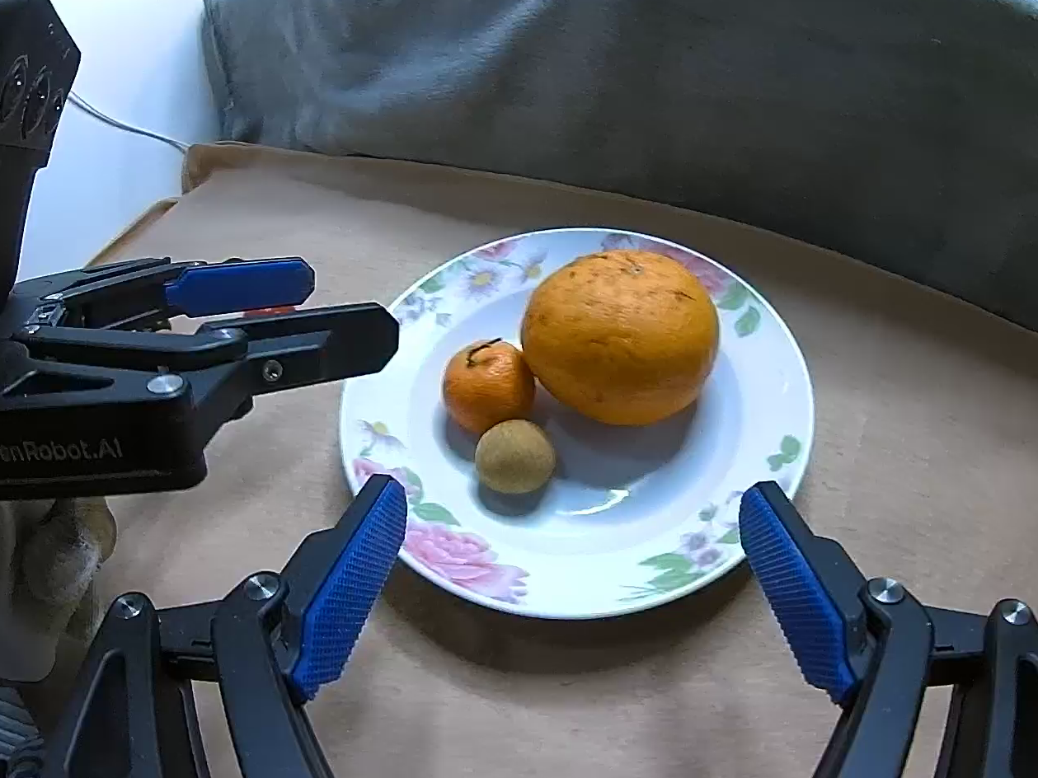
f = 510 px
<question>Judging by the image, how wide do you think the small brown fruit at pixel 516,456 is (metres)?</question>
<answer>My estimate is 0.028 metres.</answer>
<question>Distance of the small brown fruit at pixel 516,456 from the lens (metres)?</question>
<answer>0.171 metres from the camera.</answer>
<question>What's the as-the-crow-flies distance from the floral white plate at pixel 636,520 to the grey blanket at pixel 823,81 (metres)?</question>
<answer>The distance is about 0.202 metres.</answer>
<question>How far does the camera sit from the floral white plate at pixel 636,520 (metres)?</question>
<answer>Close to 0.169 metres.</answer>
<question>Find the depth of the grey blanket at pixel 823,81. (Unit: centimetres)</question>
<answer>Approximately 18.5 centimetres.</answer>
